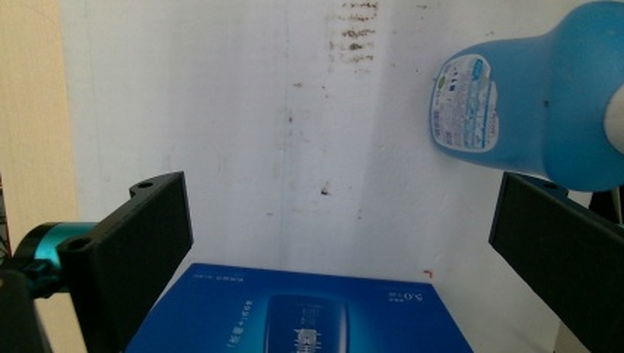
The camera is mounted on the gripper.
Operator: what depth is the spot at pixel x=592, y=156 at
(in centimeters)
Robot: 13.2 cm.
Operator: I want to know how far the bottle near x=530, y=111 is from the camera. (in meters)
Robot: 0.152 m.
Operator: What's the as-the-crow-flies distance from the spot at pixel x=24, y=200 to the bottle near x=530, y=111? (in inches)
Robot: 18.1 in.
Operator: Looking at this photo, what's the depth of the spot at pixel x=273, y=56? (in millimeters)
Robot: 286 mm.
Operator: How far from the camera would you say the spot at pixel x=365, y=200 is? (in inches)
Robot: 12.2 in.
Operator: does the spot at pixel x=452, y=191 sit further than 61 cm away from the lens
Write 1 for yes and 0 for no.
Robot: 0
